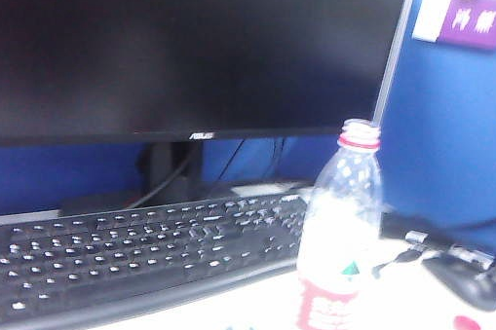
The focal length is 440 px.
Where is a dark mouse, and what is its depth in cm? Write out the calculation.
Pixel: (462, 276)
Opposite edges: (454, 291), (474, 265)
Size in the image = √((474 − 454)² + (291 − 265)²) = 33 px
True size ≈ 4.3 cm
Distance from the camera = focal length × true size / size in the image = 440 × 4.3 / 33 = 57.3 cm
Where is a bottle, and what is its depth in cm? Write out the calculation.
Pixel: (343, 215)
Opposite edges: (304, 222), (377, 235)
Size in the image = √((377 − 304)² + (235 − 222)²) = 74 px
True size ≈ 6.2 cm
Distance from the camera = focal length × true size / size in the image = 440 × 6.2 / 74 = 36.9 cm
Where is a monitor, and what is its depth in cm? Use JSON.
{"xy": [115, 28], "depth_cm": 43.5}
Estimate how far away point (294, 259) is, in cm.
54.2
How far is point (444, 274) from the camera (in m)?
0.569
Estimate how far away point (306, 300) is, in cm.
38.3
